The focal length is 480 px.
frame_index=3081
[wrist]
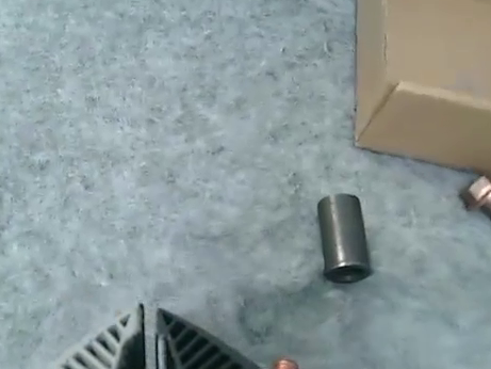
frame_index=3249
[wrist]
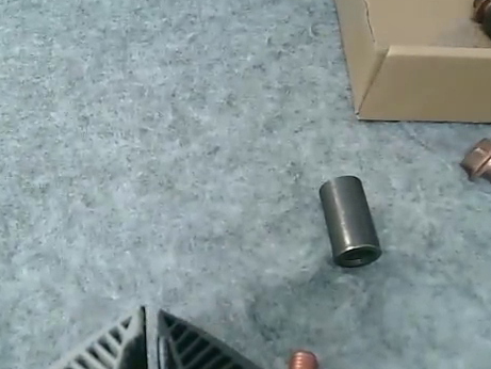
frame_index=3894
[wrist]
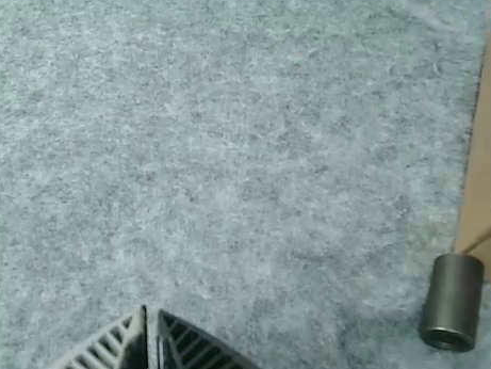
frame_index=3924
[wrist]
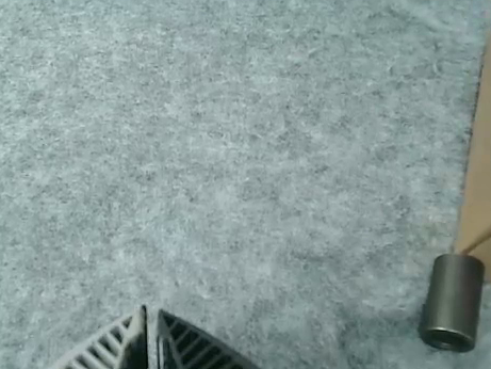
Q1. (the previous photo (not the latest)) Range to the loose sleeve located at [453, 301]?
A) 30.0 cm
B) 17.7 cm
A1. B

